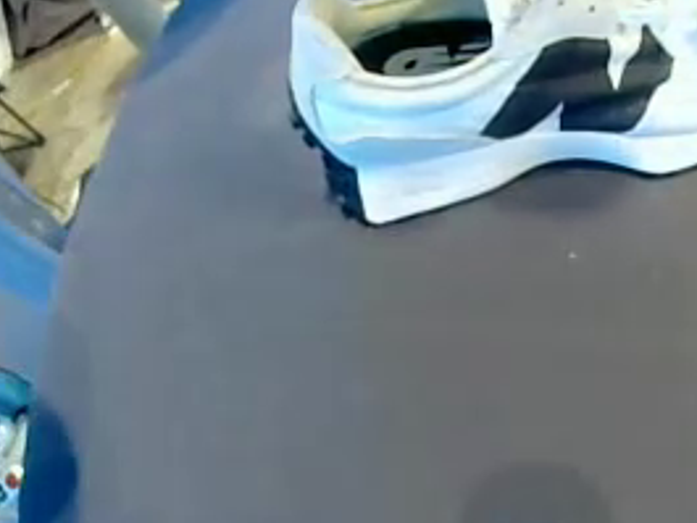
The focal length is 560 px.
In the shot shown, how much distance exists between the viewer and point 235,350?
0.983ft

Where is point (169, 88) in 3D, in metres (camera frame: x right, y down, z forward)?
(-0.156, -0.151, 0.439)

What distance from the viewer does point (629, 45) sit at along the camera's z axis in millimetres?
221

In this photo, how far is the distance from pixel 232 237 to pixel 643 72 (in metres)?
0.24

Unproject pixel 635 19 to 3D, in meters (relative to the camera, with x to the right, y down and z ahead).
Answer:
(0.117, -0.118, 0.212)

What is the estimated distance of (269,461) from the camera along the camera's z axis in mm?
265

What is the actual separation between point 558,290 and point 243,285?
6.84 inches

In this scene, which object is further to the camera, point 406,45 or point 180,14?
point 180,14

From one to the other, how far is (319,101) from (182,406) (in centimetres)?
17.6

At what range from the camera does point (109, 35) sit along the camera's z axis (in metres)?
2.24

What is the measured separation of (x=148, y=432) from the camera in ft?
0.98

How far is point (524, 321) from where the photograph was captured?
0.829 ft

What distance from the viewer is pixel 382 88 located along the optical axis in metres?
0.23

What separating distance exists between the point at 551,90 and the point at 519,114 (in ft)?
0.06

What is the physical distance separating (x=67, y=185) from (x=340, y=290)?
1822 mm

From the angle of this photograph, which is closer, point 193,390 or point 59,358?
point 193,390

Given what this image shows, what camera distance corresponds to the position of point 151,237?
36.3 cm

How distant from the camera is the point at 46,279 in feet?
2.26

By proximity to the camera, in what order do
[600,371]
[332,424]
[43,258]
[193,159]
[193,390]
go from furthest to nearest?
[43,258], [193,159], [193,390], [332,424], [600,371]

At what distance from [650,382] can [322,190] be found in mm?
210

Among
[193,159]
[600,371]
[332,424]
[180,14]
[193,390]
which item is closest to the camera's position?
[600,371]

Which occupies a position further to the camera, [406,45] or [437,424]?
[406,45]

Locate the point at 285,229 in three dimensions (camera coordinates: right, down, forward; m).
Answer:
(-0.037, -0.019, 0.324)
